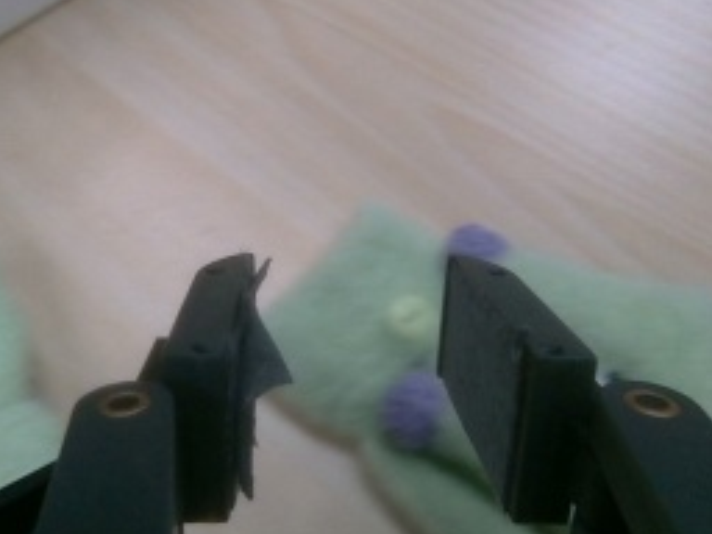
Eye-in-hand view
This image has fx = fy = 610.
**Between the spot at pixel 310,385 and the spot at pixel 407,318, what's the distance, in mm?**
29 mm

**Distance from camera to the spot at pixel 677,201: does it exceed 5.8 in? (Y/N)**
Y

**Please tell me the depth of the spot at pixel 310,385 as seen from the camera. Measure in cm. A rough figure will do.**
15 cm

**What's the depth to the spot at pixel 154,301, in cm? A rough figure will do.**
16 cm

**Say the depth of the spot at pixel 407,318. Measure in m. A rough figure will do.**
0.15 m

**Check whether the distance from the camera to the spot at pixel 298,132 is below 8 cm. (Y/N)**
N

